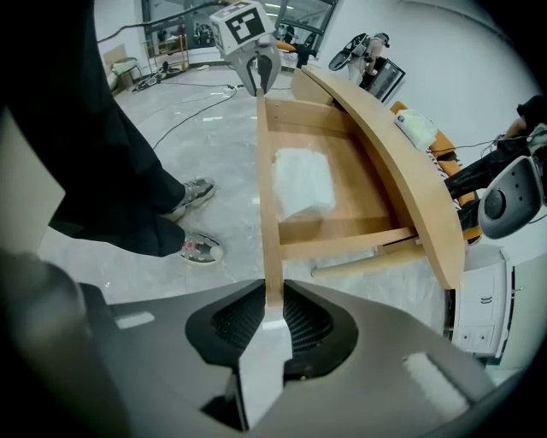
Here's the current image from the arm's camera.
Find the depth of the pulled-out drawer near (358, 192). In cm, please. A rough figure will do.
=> Roughly 22 centimeters
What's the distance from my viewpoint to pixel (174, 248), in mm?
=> Roughly 349 millimeters
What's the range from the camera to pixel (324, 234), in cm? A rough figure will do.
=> Roughly 18 centimeters
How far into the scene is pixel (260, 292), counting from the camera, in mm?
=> Roughly 95 millimeters
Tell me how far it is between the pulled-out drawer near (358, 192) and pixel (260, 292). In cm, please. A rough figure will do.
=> Roughly 23 centimeters
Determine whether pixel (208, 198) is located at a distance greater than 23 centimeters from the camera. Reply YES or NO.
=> YES
